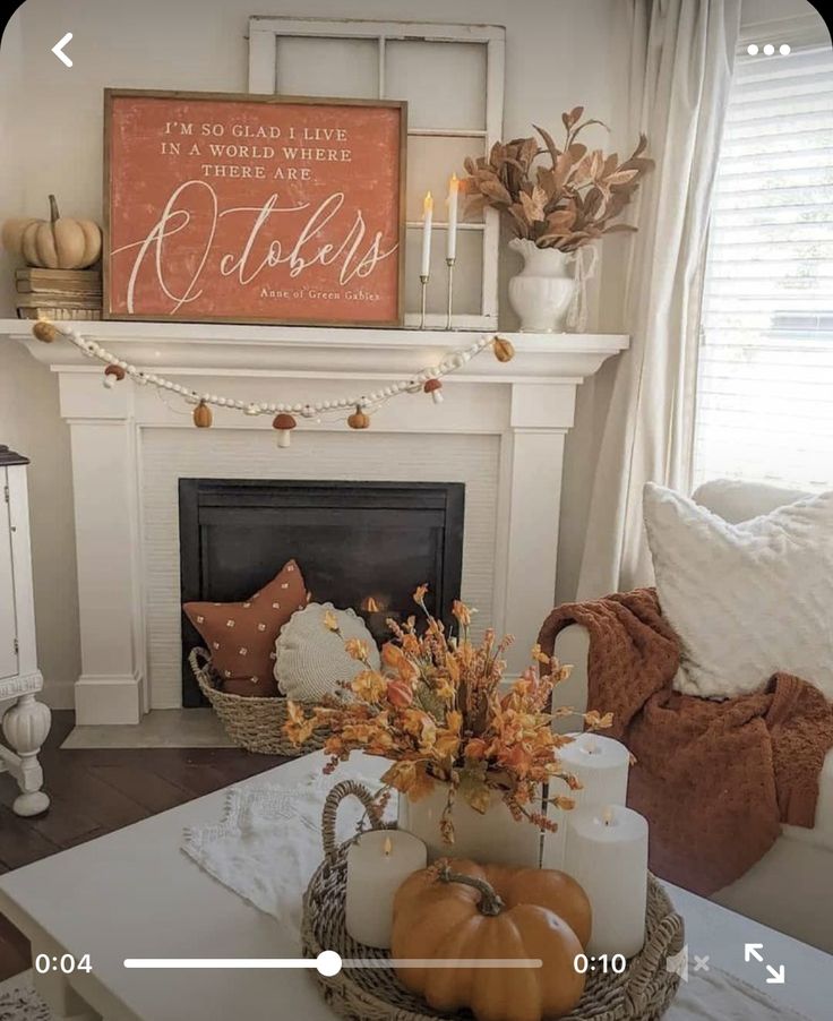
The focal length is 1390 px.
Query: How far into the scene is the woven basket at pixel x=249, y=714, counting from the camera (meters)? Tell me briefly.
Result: Approximately 3.55m.
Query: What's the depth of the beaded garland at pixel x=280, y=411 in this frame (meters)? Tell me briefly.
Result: Around 3.52m.
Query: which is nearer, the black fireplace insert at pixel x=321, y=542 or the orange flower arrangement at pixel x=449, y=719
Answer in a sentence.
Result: It looks like the orange flower arrangement is nearer.
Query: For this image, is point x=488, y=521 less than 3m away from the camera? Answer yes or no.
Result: no
